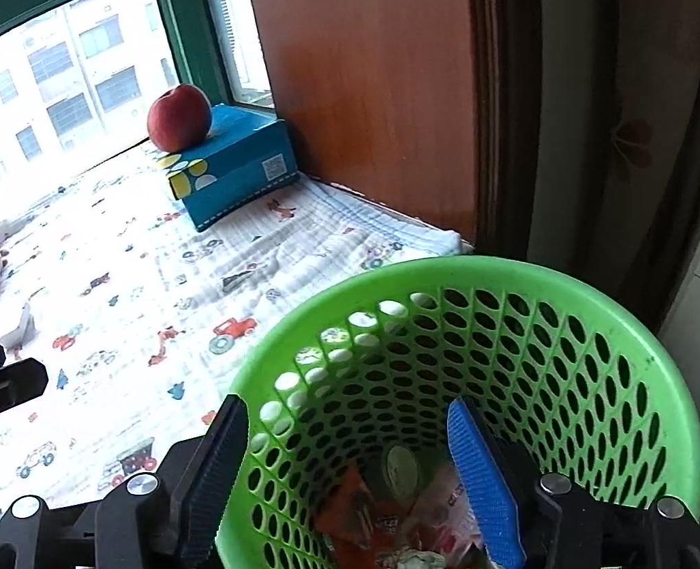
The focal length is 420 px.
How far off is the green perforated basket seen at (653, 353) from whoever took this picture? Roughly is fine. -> It's about 201 mm away.
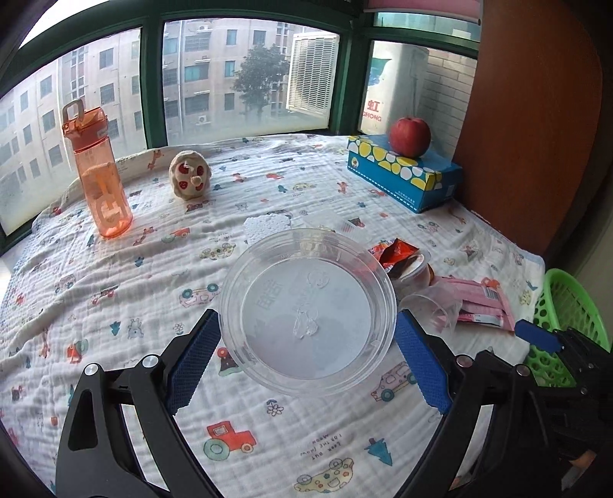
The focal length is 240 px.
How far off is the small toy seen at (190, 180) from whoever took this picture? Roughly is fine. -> It's about 355 mm away.
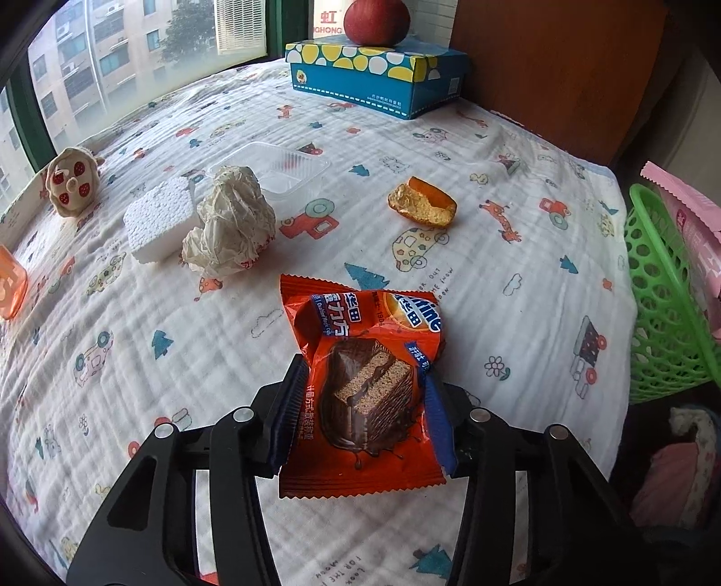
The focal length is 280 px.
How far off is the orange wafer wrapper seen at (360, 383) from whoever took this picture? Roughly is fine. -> It's about 102 mm away.
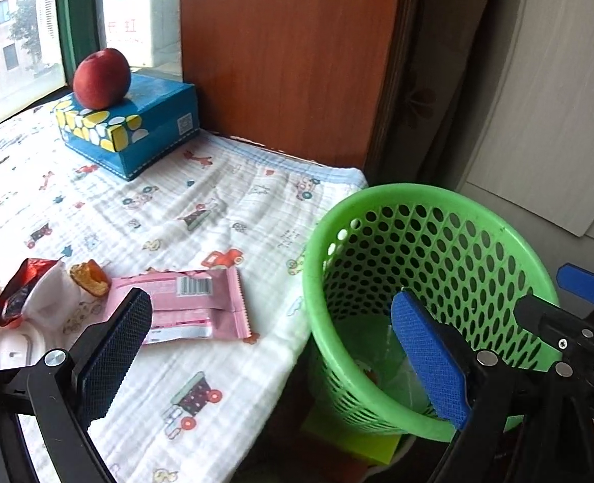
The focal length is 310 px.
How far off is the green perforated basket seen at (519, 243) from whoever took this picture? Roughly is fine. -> It's about 291 mm away.
